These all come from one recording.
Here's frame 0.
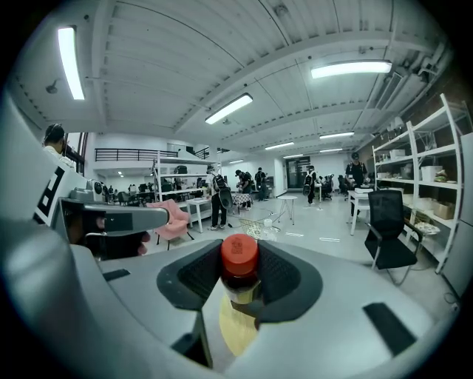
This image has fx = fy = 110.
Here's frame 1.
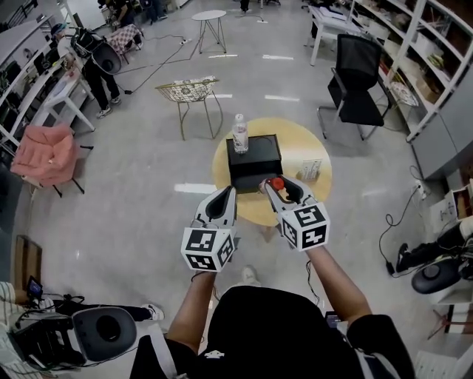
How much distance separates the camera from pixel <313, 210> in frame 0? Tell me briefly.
Close to 3.29 m.
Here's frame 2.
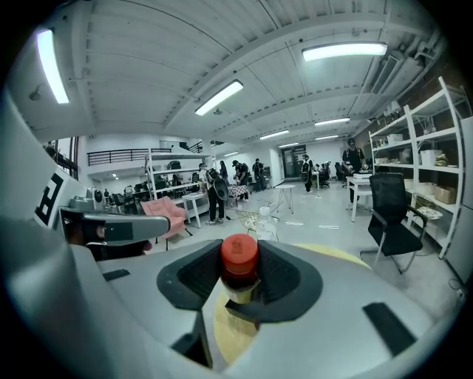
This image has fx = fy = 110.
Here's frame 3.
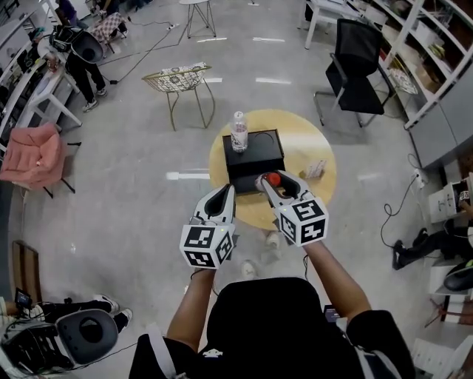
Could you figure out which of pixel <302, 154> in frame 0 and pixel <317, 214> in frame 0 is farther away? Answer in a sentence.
Pixel <302, 154> in frame 0 sits farther back.
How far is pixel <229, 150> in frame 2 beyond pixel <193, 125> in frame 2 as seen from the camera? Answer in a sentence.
It's 2.48 m deeper.
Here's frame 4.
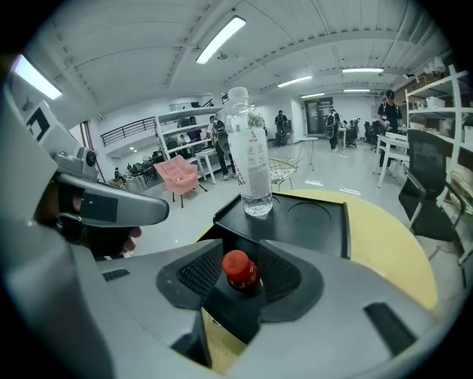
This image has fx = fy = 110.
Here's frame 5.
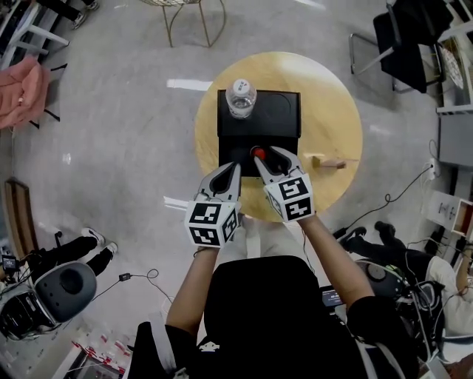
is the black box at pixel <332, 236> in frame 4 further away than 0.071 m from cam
Yes.
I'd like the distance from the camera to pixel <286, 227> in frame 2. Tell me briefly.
Around 2.08 m.
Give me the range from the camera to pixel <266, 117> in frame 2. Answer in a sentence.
It's roughly 3.47 m from the lens.
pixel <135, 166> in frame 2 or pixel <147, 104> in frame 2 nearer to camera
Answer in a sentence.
That's pixel <147, 104> in frame 2.
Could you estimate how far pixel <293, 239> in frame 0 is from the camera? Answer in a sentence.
That's 1.92 m.
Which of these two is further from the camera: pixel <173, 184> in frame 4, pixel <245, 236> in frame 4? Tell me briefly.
Probably pixel <173, 184> in frame 4.
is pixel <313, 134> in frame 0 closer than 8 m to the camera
Yes.
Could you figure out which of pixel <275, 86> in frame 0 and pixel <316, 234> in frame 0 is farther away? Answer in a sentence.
I'd go with pixel <316, 234> in frame 0.
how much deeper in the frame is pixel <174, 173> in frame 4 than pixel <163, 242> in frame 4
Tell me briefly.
By about 0.87 m.
